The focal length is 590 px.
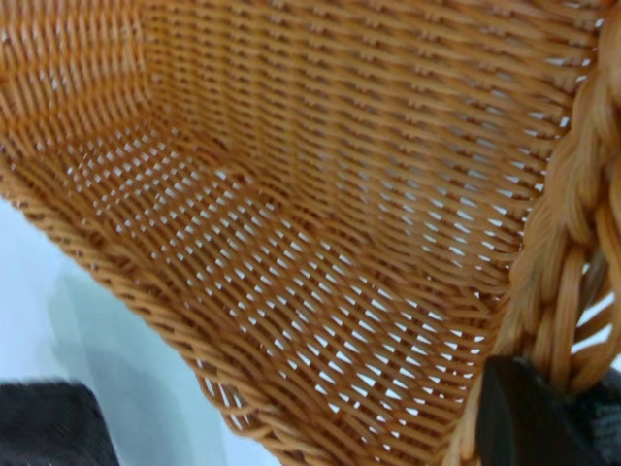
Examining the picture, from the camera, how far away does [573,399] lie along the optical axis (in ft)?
0.36

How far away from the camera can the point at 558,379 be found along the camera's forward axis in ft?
0.37

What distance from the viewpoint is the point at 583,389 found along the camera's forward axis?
0.11 metres

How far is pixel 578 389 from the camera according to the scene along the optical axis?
0.11 metres
